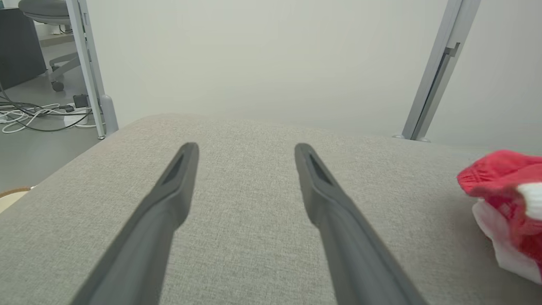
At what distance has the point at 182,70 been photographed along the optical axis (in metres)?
0.756

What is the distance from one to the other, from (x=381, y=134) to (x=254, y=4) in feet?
1.681

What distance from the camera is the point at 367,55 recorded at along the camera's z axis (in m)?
0.657

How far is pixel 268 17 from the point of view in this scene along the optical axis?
640 mm

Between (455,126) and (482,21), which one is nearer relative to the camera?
(482,21)

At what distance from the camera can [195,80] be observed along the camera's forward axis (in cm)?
76.6

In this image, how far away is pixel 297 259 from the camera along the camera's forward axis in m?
0.230

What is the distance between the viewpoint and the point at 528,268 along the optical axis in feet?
0.674

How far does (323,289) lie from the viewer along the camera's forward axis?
0.210m

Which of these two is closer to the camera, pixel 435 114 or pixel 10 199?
pixel 10 199

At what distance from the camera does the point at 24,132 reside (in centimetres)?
104.4

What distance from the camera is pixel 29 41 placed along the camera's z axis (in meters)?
1.490

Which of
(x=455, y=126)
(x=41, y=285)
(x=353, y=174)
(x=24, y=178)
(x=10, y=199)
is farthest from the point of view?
(x=24, y=178)

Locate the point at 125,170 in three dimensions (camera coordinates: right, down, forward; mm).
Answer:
(-190, 23, 319)

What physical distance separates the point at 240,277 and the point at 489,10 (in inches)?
30.13

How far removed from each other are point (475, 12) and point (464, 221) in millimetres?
562

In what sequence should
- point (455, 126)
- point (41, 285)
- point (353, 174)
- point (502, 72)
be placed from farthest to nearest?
point (455, 126) > point (502, 72) > point (353, 174) > point (41, 285)

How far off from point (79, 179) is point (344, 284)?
35.8cm

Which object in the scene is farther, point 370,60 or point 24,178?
point 24,178

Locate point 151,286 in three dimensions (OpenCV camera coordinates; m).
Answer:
(-0.030, 0.034, 0.064)

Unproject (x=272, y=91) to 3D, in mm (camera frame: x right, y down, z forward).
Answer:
(2, -184, 748)

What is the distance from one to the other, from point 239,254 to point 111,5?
82.2 cm

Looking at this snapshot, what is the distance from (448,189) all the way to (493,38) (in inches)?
20.46
